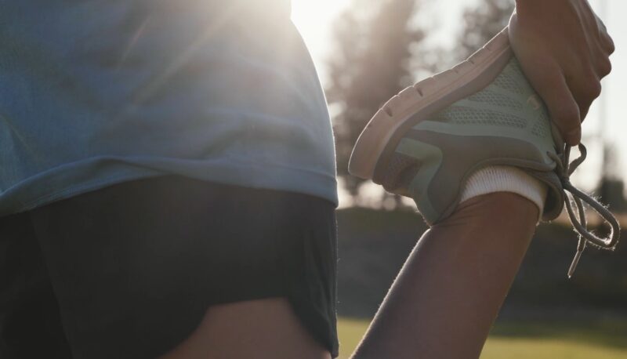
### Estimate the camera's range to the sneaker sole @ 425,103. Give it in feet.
4.2 feet

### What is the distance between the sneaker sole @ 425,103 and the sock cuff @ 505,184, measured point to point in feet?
0.4 feet

